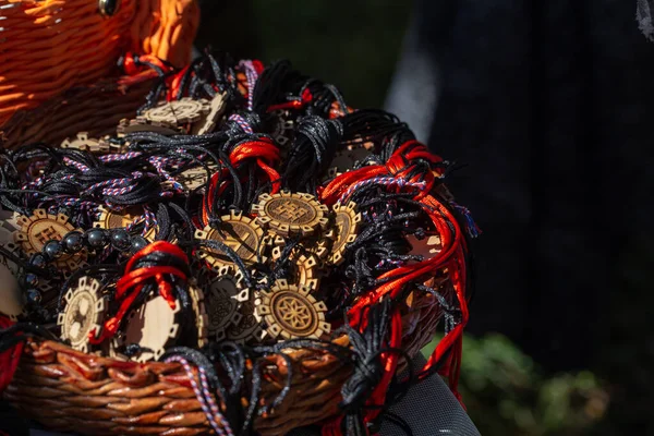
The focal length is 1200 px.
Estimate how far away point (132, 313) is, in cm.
59.7
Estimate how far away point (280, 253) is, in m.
0.64
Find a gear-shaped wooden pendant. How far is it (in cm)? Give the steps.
Position in the image: (291, 213)
Edge pixels: (252, 208), (328, 219)
Size in pixels = √((328 − 252)² + (219 − 208)²) = 77 px
Actual size ≈ 4.2 cm
Distance from the camera = focal length × actual size / size in pixels = 1200 × 4.2 / 77 = 65.5 cm
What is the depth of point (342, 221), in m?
0.67
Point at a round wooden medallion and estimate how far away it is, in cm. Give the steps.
Position in the image: (82, 313)
Edge pixels: (74, 348), (89, 277)
Size in pixels = √((89 − 74)² + (348 − 277)²) = 73 px
Actual size ≈ 3.5 cm
Distance from the camera = focal length × actual size / size in pixels = 1200 × 3.5 / 73 = 57.5 cm
